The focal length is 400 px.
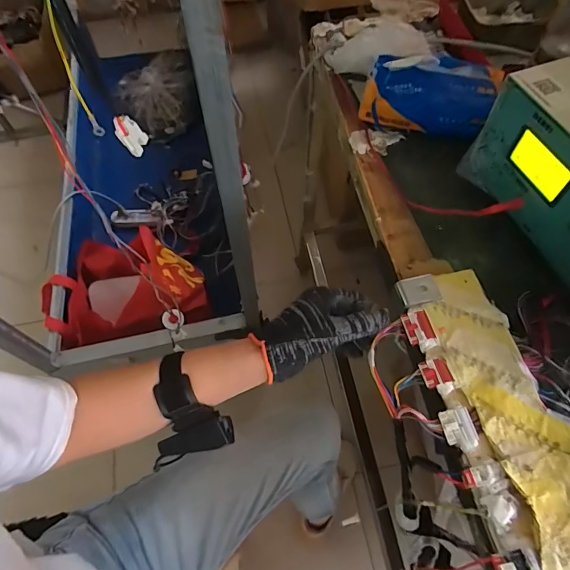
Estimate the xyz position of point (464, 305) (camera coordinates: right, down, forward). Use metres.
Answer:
(0.181, 0.021, 0.406)

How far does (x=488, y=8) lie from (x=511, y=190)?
0.418 metres

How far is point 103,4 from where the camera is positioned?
2.113m

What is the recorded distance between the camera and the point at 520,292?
1.478 ft

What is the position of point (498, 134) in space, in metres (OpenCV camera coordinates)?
(0.237, -0.167, 0.449)

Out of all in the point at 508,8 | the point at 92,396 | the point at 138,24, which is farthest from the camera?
the point at 138,24

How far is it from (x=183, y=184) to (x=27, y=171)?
0.781 meters

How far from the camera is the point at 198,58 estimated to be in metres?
0.349

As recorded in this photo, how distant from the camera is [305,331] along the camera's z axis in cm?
37.6

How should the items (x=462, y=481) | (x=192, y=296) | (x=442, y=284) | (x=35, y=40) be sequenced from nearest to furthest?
(x=462, y=481), (x=442, y=284), (x=192, y=296), (x=35, y=40)

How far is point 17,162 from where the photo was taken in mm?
1692

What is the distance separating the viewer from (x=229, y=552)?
549 millimetres

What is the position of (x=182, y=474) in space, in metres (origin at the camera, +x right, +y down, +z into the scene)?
(-0.140, 0.258, 0.550)

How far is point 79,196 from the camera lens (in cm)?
111.3

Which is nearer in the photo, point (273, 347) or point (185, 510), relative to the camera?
point (273, 347)

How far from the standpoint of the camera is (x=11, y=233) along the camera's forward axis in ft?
4.942

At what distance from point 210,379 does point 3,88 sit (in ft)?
6.669

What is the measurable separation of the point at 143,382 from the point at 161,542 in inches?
9.80

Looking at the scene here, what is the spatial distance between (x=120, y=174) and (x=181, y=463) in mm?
1377

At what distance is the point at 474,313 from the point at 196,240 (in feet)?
3.296

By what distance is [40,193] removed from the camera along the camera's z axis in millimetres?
1580

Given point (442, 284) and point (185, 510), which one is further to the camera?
point (185, 510)

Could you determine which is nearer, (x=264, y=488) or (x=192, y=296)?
(x=264, y=488)
